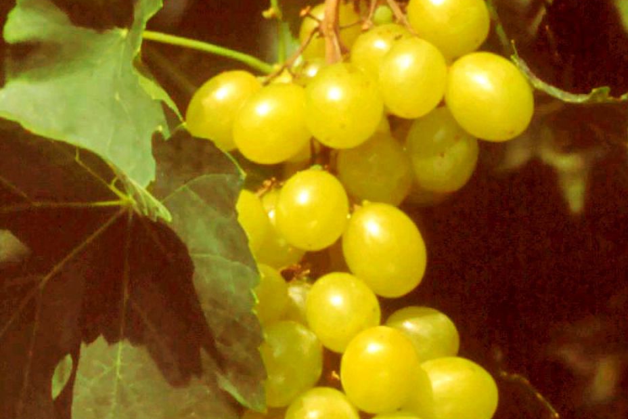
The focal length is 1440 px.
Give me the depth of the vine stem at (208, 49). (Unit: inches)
14.5 in
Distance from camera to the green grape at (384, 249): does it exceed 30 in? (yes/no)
no
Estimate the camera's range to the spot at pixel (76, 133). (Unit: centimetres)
32.5 cm
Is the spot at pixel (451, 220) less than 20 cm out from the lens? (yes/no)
no
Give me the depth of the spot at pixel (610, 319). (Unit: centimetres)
37.0 cm
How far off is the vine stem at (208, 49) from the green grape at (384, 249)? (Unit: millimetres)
78 mm
